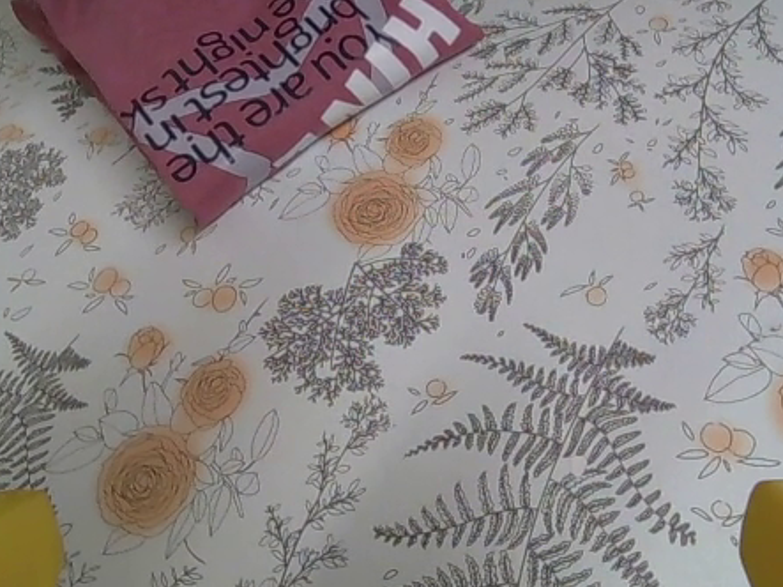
How should the TCP move, along its own three axes, to reach the maroon cloth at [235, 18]?
A: 8 centimeters to the right / 3 centimeters down / 30 centimeters forward B: 8 centimeters to the left / 3 centimeters down / 30 centimeters forward C: 8 centimeters to the left / 3 centimeters up / 30 centimeters forward D: 8 centimeters to the right / 3 centimeters up / 30 centimeters forward
Answer: C
